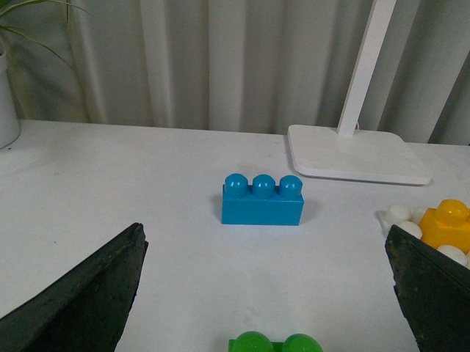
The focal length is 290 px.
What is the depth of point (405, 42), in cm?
52.1
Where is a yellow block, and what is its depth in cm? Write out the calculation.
Position in the image: (444, 225)
Opposite edges: (444, 200), (444, 243)
Apparent span = 243 − 200 = 43 px
Physical span ≈ 4.7 cm
Distance from the camera = focal length × physical span ÷ apparent span = 290 × 4.7 ÷ 43 = 31.7 cm
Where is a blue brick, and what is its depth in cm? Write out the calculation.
Position in the image: (260, 203)
Opposite edges: (223, 198), (303, 200)
Apparent span = √((303 − 223)² + (200 − 198)²) = 80 px
Physical span ≈ 9.4 cm
Distance from the camera = focal length × physical span ÷ apparent span = 290 × 9.4 ÷ 80 = 34.1 cm
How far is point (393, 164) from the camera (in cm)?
46.8
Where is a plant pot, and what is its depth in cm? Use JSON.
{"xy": [13, 130], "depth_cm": 50.2}
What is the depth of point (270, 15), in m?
0.542
